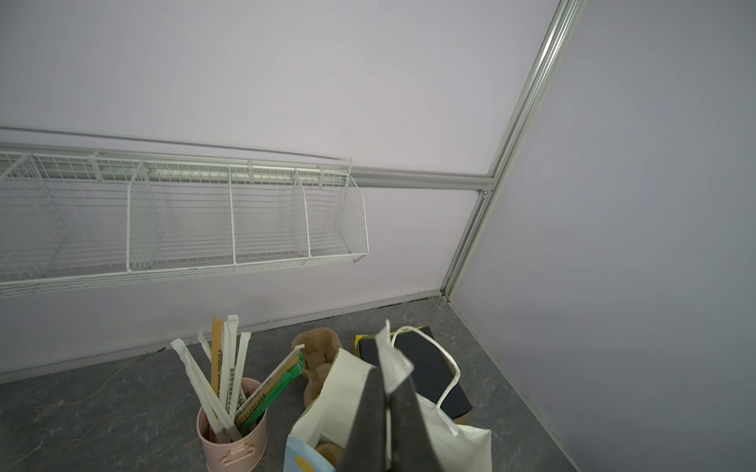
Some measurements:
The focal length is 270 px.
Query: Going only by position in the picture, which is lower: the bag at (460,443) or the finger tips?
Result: the bag at (460,443)
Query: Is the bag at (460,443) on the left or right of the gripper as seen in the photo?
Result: right
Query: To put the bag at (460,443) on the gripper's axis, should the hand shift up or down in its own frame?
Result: down
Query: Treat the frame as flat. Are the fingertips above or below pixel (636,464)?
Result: above
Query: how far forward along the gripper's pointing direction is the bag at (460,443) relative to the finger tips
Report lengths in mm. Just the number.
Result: 119
